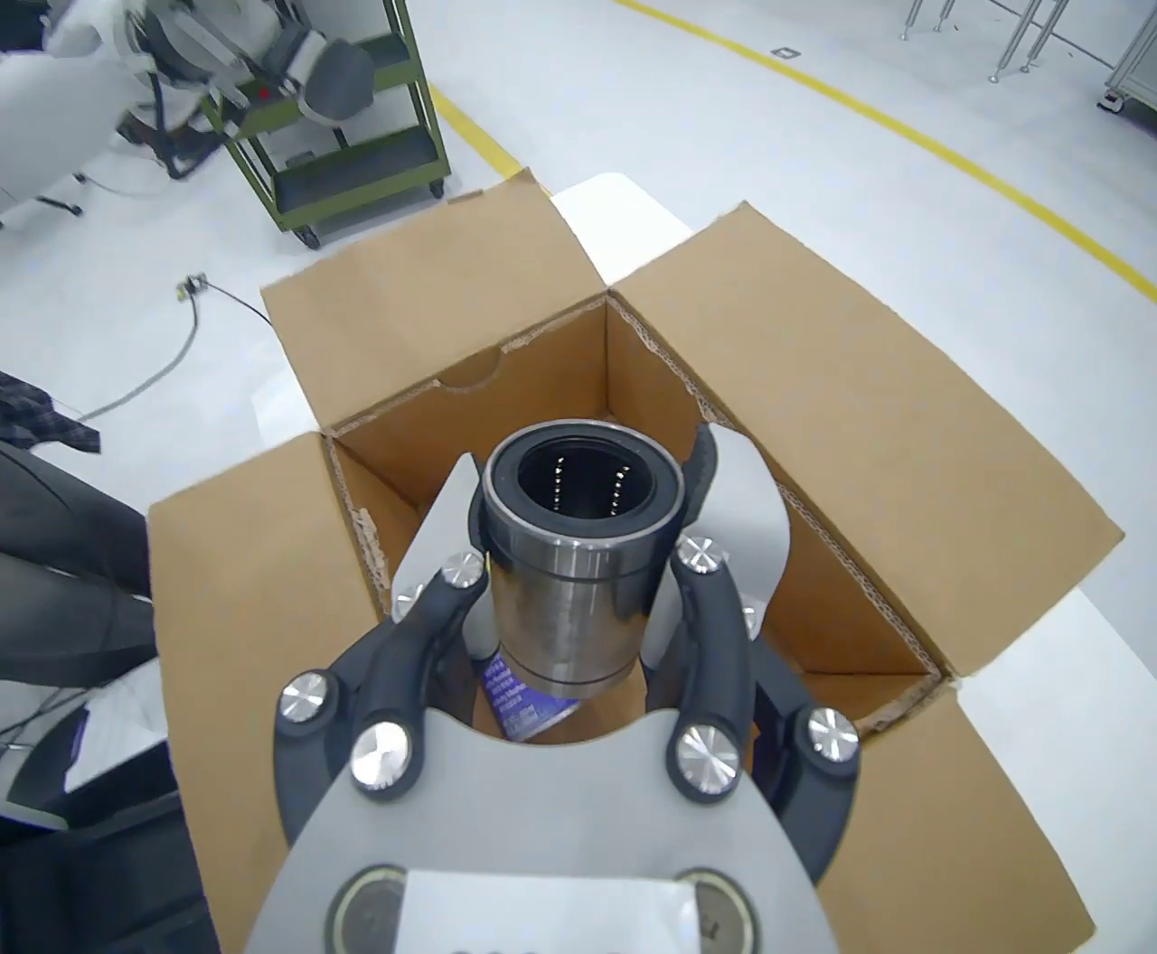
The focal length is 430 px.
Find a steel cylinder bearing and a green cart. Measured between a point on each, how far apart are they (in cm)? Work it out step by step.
Steel cylinder bearing: pixel (580, 560), depth: about 9.2 cm
Green cart: pixel (361, 154), depth: about 155.3 cm
Gap across the image: about 141.8 cm
Depth gap = 155.3 - 9.2 = 146.1 cm
Distance = sqrt(gap across the image^2 + depth gap^2) = sqrt(141.8^2 + 146.1^2) = 203.6 cm
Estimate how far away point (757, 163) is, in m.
1.67
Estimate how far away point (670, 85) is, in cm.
199.2
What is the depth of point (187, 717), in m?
0.21
